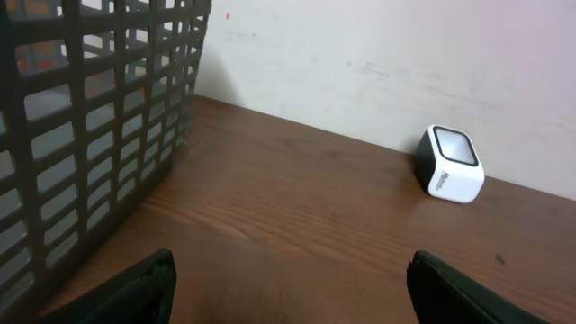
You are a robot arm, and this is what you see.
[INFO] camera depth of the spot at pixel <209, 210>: 34.5 centimetres
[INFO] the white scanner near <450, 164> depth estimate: 47.6 centimetres
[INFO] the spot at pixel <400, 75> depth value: 55.3 centimetres
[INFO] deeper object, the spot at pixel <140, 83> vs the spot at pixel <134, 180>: the spot at pixel <134, 180>
